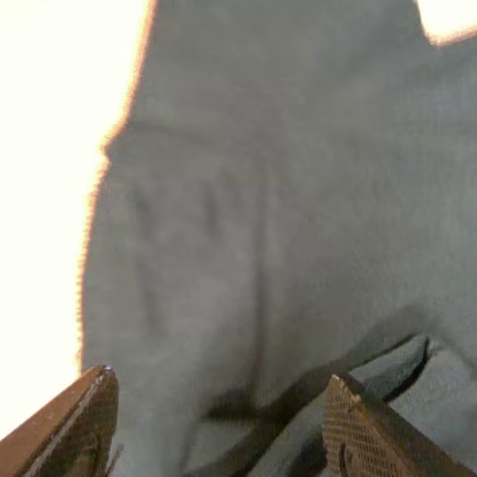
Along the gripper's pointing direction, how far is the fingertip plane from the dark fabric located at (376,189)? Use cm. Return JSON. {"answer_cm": 14.3}
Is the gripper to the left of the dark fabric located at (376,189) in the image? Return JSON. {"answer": true}
